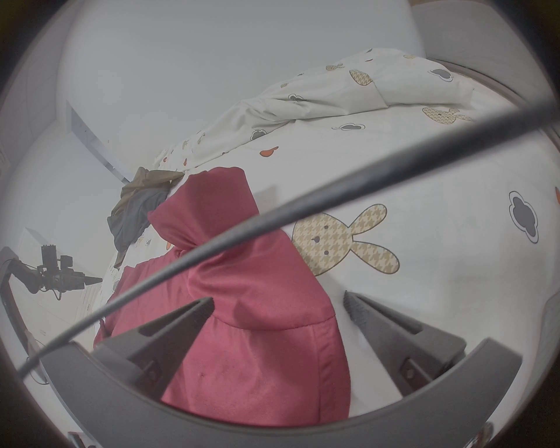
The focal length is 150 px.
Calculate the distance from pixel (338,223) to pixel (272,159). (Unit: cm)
About 16.6 cm.
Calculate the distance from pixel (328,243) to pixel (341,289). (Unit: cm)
About 3.6 cm.
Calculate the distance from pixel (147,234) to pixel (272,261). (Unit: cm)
About 51.5 cm.
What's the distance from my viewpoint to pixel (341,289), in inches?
About 3.5 in.
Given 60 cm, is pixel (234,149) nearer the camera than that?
Yes.
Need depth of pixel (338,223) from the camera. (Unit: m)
About 0.117 m.
